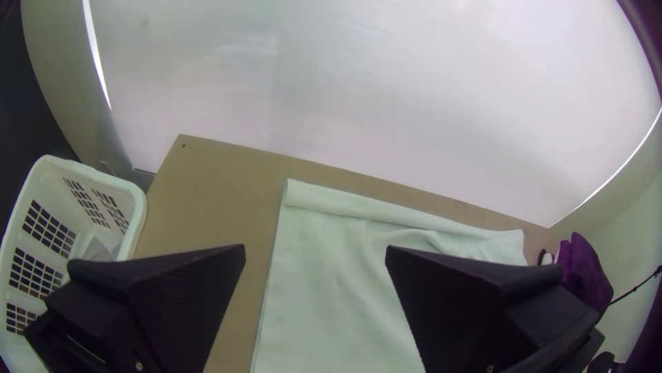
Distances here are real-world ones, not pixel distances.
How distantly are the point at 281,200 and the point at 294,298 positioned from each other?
0.149 m

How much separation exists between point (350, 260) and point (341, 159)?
1.031 feet

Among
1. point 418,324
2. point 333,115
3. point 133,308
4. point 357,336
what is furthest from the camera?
point 333,115

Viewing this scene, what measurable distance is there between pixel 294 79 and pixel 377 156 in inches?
10.89

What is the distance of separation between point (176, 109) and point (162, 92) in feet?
0.204

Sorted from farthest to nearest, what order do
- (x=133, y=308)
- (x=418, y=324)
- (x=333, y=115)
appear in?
(x=333, y=115) > (x=418, y=324) > (x=133, y=308)

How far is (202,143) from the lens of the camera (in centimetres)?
38.9

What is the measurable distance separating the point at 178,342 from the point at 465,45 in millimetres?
524

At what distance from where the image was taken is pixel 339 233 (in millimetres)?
358

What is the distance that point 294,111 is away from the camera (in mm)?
498

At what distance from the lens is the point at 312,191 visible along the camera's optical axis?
15.20 inches

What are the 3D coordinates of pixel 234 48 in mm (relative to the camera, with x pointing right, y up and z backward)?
(-153, 276, -381)

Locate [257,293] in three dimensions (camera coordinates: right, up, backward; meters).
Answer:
(-0.074, -0.134, -0.284)

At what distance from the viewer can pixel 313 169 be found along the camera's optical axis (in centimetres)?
41.2

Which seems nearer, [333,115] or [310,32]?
[310,32]

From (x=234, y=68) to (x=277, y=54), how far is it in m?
0.095

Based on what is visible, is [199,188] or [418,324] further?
[199,188]

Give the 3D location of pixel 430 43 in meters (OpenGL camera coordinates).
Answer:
(0.211, 0.268, -0.332)

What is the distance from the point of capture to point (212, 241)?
306mm

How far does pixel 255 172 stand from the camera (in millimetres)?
381

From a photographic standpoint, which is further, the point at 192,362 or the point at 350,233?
the point at 350,233

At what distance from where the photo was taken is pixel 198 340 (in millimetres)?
64

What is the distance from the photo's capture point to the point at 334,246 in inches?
13.58
